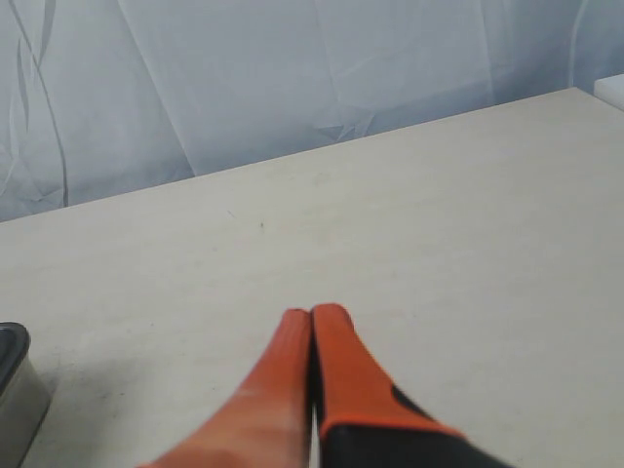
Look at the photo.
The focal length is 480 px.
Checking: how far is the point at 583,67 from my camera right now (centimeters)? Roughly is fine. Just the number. 69
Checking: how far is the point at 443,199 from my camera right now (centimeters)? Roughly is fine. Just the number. 50
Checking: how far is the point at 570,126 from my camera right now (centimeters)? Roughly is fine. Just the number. 57
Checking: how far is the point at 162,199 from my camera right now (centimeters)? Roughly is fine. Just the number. 66
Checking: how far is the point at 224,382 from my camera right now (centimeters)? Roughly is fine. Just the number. 36
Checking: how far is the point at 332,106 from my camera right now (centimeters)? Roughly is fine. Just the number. 70
